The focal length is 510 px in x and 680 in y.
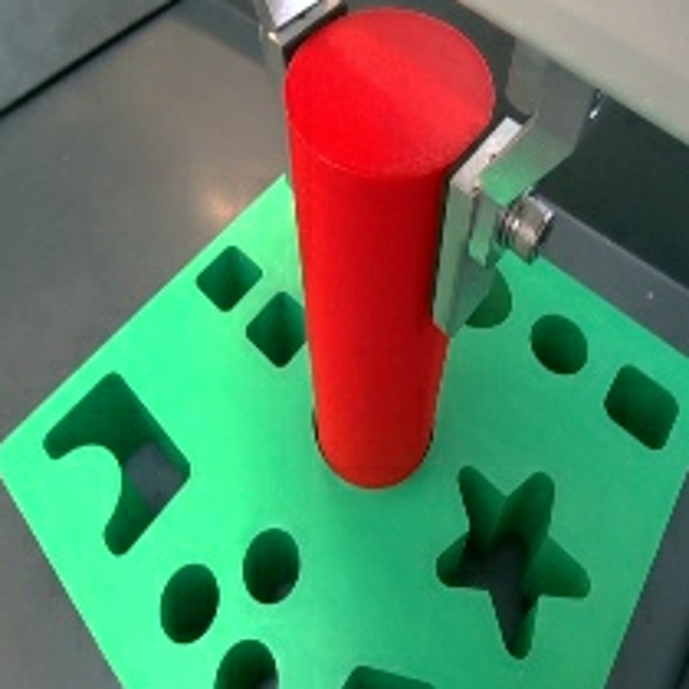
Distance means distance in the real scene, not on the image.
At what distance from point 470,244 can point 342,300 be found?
1.46 inches

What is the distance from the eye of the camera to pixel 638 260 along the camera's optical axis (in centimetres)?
32.3

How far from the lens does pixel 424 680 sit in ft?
0.584

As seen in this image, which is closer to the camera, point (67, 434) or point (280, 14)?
point (280, 14)

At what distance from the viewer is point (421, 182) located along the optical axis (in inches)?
4.40

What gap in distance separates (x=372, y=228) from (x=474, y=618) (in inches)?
4.87

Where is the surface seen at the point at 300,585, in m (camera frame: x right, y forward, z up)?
(-0.017, 0.194, -0.068)

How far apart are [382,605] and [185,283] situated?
6.14 inches

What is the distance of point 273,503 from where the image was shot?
0.210 metres

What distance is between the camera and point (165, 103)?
16.45 inches

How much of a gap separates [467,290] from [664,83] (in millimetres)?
67

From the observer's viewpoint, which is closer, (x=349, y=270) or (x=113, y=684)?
(x=349, y=270)

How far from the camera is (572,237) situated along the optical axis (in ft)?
1.097

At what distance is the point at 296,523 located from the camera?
0.205 m

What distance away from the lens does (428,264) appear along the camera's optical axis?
0.428 ft

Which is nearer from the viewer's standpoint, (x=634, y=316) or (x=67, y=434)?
(x=67, y=434)

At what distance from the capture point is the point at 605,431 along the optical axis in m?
0.218

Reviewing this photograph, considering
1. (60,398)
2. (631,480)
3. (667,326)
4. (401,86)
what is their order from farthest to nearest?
(667,326) > (60,398) > (631,480) > (401,86)

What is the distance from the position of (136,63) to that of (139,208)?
0.145 m

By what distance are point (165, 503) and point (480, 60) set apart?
0.719 ft

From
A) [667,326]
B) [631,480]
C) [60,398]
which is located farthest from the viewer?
[667,326]

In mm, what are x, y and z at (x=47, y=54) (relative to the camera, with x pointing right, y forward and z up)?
(-252, 434, 185)

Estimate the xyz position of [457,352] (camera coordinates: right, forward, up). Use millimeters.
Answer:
(53, 240, -3)
